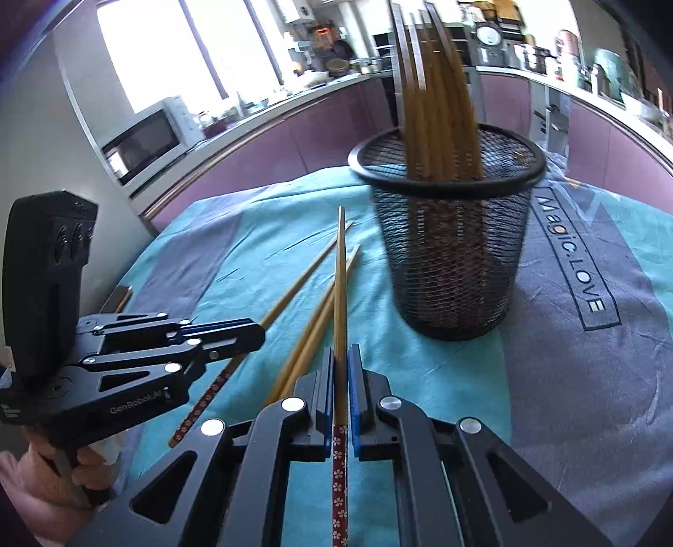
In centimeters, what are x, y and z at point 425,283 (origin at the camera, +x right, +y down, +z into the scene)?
(4.2, -0.4, 11.9)

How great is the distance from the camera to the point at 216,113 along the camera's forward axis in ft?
3.628

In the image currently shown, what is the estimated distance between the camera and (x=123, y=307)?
0.289 m

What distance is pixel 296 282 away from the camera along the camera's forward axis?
0.201 m

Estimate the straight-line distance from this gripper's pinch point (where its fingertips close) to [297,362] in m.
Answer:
0.035

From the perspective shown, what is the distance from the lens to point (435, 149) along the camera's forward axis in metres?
0.111

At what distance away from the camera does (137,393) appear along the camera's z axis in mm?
73

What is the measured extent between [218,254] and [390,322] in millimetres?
217

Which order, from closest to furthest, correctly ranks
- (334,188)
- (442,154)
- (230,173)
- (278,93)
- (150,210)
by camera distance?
(442,154), (334,188), (150,210), (230,173), (278,93)

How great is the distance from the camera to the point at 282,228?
0.266 metres

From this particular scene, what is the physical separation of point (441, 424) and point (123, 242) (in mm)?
603

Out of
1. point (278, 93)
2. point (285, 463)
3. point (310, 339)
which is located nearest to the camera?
point (285, 463)

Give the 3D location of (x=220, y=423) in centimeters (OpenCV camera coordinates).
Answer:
(-3.6, 4.1, 6.7)

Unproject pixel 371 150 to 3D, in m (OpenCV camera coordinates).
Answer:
(0.017, -0.071, 0.116)

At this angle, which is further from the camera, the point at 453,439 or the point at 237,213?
the point at 237,213

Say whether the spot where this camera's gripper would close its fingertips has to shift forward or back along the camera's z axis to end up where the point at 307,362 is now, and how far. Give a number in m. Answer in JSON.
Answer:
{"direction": "forward", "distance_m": 0.023}

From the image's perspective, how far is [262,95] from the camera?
1.349 meters

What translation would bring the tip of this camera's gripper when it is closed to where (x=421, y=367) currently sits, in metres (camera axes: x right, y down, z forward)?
(0.045, 0.005, 0.003)

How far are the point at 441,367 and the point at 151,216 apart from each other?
0.701 meters

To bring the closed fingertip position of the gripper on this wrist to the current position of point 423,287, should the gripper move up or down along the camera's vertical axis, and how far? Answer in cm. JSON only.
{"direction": "up", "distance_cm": 3.9}

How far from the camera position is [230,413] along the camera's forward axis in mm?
145

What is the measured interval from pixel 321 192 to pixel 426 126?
0.594 feet

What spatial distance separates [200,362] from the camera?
0.376 feet

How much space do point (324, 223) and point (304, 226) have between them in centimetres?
2.1

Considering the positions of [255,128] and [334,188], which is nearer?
[334,188]

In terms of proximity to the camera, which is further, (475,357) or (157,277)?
(157,277)

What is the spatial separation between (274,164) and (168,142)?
1.426ft
